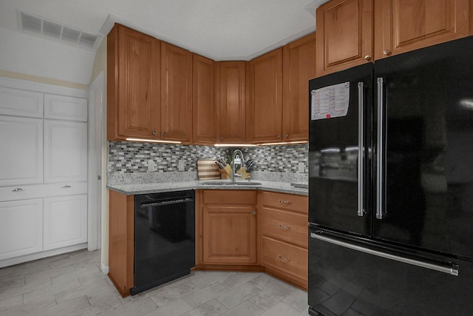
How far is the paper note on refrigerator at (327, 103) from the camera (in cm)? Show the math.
Endpoints: (310, 100), (349, 100)
True size ≈ 27.5 cm
Size in pixels = 349 - 310 = 39 px
Focal length ≈ 240 px
Distance from the camera = focal length * true size / size in pixels = 240 * 27.5 / 39 = 169.2 cm
